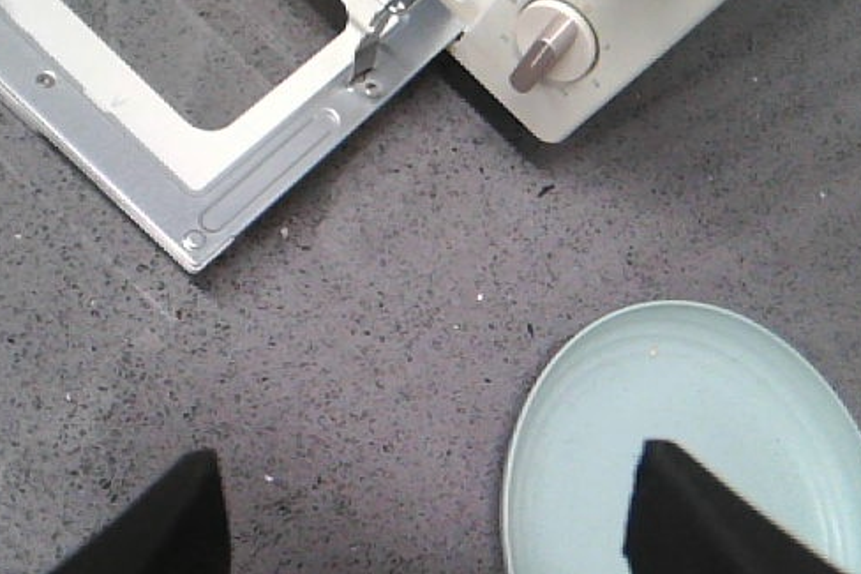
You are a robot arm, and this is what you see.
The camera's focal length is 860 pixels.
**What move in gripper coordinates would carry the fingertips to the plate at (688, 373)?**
right 12.3 centimeters, down 11.8 centimeters, forward 27.1 centimeters

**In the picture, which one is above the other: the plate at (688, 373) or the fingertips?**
the plate at (688, 373)

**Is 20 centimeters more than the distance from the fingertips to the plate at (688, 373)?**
no

